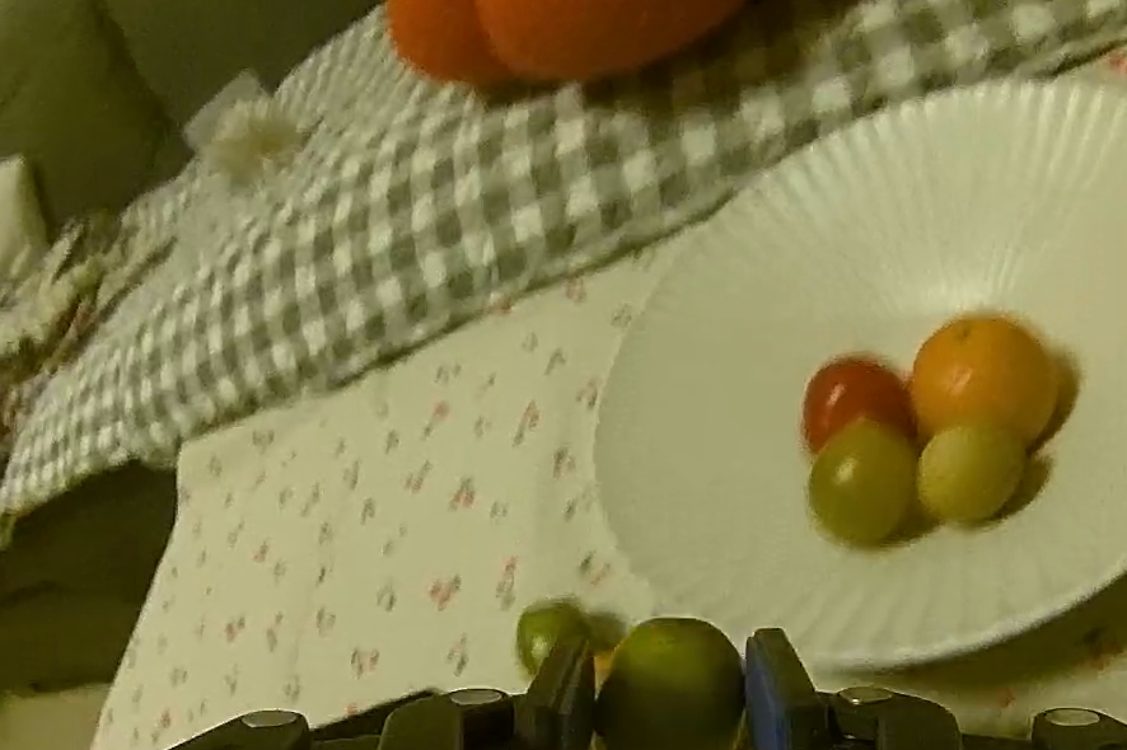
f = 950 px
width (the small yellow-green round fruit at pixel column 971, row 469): 2.6cm.
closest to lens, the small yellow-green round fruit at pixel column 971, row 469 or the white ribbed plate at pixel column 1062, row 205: The small yellow-green round fruit.
